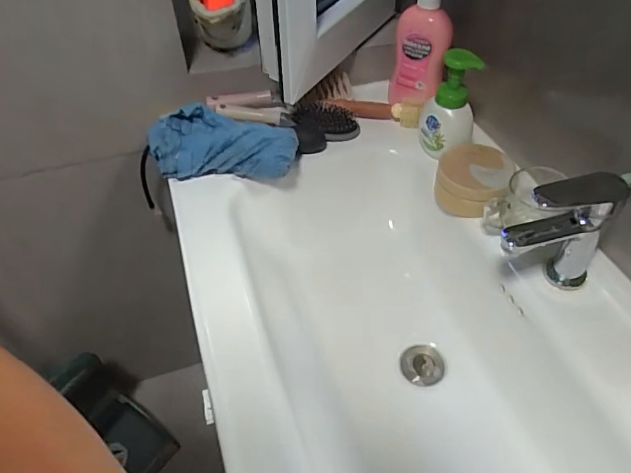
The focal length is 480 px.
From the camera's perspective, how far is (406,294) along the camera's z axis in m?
0.71

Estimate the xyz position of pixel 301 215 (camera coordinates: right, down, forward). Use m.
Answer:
(-0.022, -0.033, 0.745)

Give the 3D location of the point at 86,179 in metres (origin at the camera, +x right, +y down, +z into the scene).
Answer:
(-0.407, -0.101, 0.880)

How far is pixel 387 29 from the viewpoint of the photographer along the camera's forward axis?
971 mm

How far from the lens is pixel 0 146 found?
2.662ft

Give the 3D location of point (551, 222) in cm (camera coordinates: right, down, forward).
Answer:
(26.1, -1.6, 51.7)

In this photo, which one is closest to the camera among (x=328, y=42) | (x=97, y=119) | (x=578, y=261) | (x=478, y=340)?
(x=578, y=261)

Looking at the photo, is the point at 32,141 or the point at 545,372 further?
the point at 32,141

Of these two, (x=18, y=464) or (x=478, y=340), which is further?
(x=478, y=340)

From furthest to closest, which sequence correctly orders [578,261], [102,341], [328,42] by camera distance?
[102,341], [328,42], [578,261]

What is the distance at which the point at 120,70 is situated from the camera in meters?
0.75

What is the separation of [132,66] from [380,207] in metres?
0.44

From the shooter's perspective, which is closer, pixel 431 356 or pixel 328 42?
pixel 431 356

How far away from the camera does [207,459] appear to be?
121.6cm

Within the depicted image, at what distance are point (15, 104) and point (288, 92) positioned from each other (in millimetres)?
428

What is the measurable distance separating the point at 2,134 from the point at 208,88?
33.9cm

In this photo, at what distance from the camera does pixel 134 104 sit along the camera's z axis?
78.6 cm

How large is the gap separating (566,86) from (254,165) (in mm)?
632

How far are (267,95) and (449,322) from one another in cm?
46.0

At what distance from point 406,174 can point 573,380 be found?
0.38 meters

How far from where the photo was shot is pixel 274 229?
0.73 m

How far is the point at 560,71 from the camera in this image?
89.6 centimetres

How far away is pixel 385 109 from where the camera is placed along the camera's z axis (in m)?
0.80
